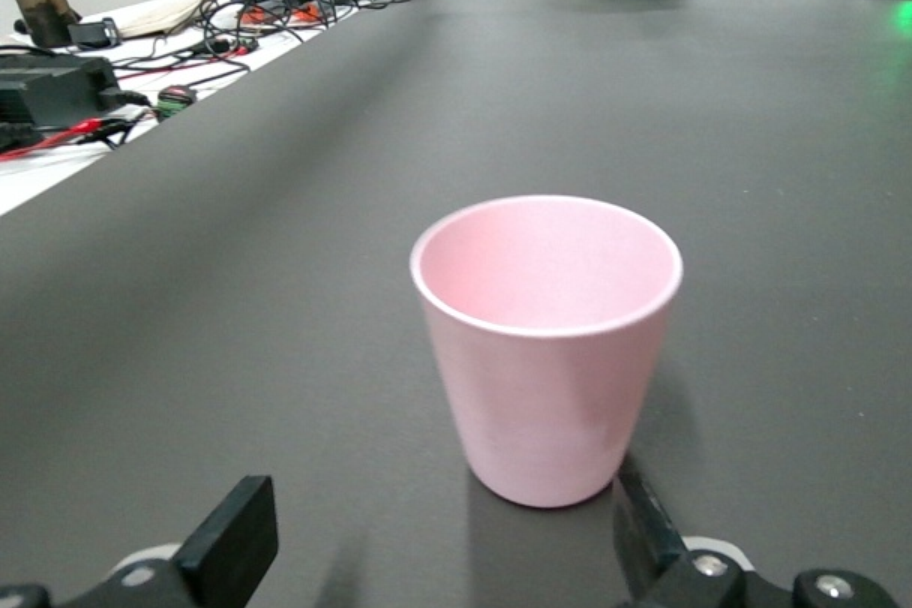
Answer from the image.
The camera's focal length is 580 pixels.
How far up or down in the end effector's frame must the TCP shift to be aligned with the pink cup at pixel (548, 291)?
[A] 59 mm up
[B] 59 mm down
[A] 59 mm up
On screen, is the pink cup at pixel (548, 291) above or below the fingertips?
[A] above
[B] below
[A] above
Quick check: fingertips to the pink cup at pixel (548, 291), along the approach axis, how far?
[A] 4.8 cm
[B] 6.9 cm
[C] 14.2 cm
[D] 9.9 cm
[A] 4.8 cm
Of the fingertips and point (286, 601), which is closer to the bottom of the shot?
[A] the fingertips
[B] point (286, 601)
[B] point (286, 601)
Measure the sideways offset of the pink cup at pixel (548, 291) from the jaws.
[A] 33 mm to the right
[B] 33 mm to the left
[A] 33 mm to the right
